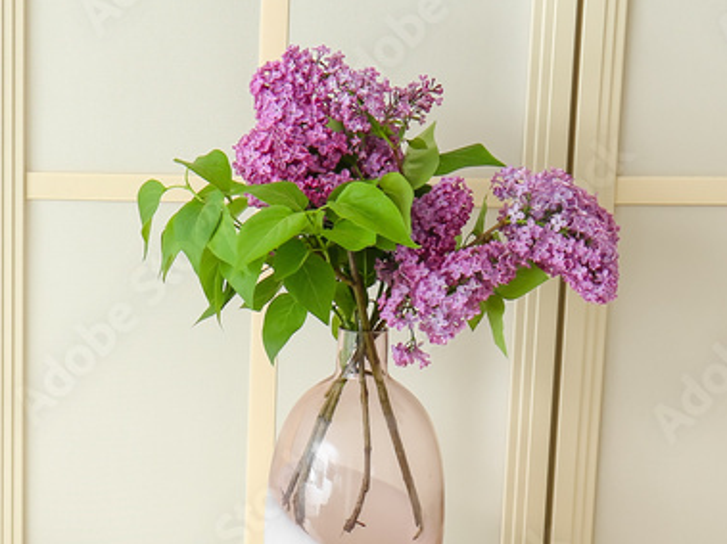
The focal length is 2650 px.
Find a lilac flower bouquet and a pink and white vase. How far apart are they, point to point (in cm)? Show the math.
Lilac flower bouquet: pixel (371, 217), depth ≈ 212.8 cm
Pink and white vase: pixel (355, 512), depth ≈ 225.5 cm
Difference across the image ≈ 23.2 cm
Depth difference = 225.5 − 212.8 = 12.7 cm
Total distance = √(difference across the image² + depth difference²) = √(23.2² + 12.7²) = 26.4 cm
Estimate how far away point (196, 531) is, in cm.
246.6
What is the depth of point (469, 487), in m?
2.438
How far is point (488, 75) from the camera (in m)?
2.350
